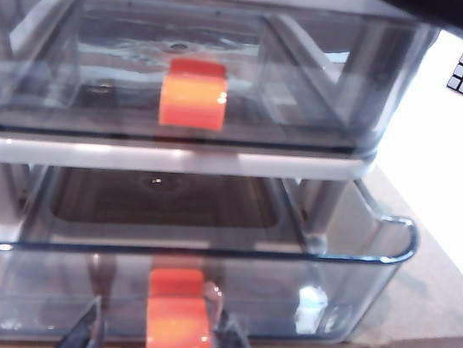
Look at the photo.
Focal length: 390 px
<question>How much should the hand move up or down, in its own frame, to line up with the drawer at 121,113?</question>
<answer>The up/down offset of the drawer at 121,113 from the tool axis, in the gripper frame, is 0.04 meters up.</answer>
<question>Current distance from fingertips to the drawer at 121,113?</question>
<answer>Distance from the claw tips to the drawer at 121,113 is estimated at 0.05 meters.</answer>
